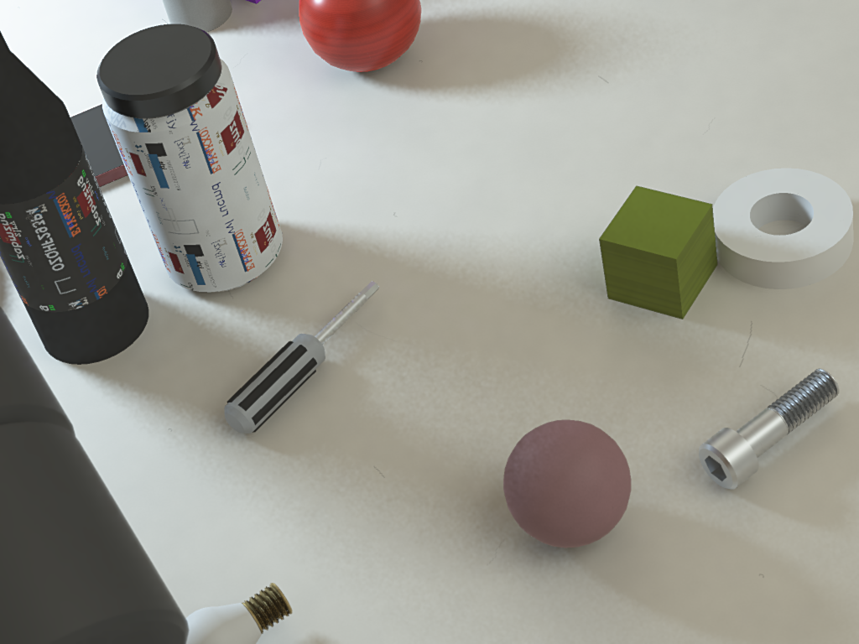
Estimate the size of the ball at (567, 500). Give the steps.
Physical size ≈ 5.6 cm
Opposite edges: (567, 419), (567, 547)
Size in pixels = 547 − 419 = 128 px
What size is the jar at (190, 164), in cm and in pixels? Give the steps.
Physical size ≈ 14.6 cm
Opposite edges: (145, 28), (232, 288)
Size in pixels = √((232 − 145)² + (288 − 28)²) = 274 px
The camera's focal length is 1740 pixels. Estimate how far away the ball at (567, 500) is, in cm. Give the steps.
Depth = focal length × physical size ÷ size in pixels = 1740 × 5.6 ÷ 128 = 76.1 cm
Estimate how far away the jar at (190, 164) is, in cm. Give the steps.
Depth = focal length × physical size ÷ size in pixels = 1740 × 14.6 ÷ 274 = 92.7 cm
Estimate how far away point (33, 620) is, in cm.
38.4
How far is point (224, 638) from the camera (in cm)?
74.6
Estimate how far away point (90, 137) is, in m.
1.053
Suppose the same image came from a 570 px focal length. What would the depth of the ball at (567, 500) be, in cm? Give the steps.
Depth = focal length × physical size ÷ size in pixels = 570 × 5.6 ÷ 128 = 24.9 cm
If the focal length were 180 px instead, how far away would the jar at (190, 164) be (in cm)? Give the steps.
Depth = focal length × physical size ÷ size in pixels = 180 × 14.6 ÷ 274 = 9.6 cm
